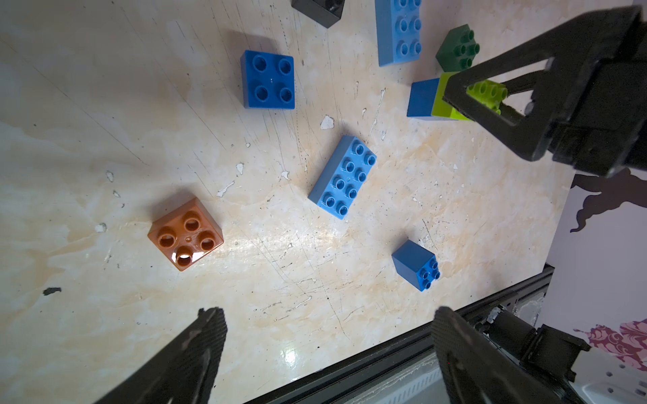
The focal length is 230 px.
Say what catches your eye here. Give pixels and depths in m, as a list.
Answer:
- brown square brick (185,233): 0.144 m

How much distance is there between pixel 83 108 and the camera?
12.2 cm

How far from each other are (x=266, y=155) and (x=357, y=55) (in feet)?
0.366

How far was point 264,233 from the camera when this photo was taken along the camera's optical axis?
0.190 metres

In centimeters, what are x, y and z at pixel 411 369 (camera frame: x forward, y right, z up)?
(35.7, 13.6, -26.1)

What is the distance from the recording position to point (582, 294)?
0.573 metres

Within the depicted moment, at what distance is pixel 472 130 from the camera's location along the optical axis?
29.6 cm

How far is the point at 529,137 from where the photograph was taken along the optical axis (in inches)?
4.81

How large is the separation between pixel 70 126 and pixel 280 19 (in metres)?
0.138

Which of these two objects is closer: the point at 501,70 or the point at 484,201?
the point at 501,70

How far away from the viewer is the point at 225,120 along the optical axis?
0.514 feet

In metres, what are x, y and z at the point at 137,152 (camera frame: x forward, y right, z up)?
(0.138, -0.115, 0.024)

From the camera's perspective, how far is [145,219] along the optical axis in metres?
0.148

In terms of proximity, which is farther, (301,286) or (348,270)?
(348,270)

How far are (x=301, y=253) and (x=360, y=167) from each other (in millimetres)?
92

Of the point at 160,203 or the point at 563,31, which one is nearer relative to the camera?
the point at 563,31

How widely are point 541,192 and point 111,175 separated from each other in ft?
2.126

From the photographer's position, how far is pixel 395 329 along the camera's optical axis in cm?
31.9
